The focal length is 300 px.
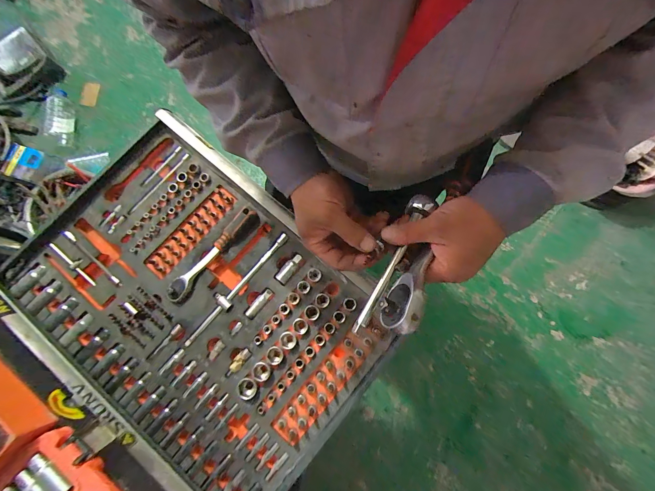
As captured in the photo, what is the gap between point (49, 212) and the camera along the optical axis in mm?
1224

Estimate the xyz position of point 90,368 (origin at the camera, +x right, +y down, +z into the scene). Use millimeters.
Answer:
(-393, 205, 503)

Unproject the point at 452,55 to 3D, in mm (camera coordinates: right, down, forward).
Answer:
(90, -137, 219)

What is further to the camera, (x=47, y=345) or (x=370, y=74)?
(x=47, y=345)

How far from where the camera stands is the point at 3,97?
1.235 meters

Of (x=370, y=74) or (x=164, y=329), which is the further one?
(x=164, y=329)

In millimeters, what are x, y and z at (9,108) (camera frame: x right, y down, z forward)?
(-1313, -565, 1249)

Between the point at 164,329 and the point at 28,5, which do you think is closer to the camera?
the point at 164,329

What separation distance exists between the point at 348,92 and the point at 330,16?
77 millimetres

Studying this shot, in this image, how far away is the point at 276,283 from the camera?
1.719 ft

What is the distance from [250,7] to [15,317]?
0.524m

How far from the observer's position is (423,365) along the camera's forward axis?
3.890ft

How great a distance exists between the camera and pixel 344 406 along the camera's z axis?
0.480m

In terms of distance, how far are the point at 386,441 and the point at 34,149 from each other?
72.84 inches

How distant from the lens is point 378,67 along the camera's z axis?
0.235 m

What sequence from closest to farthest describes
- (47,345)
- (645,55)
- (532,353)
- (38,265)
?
(645,55) → (47,345) → (38,265) → (532,353)

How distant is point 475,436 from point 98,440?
1.296m

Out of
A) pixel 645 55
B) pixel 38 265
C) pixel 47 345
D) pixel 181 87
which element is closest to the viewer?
pixel 645 55

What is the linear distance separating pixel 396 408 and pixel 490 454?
1.295ft

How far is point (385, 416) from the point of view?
119.7cm

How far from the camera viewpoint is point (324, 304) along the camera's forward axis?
510 mm

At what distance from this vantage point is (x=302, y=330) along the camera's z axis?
50.4cm

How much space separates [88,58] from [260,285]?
1.636 metres
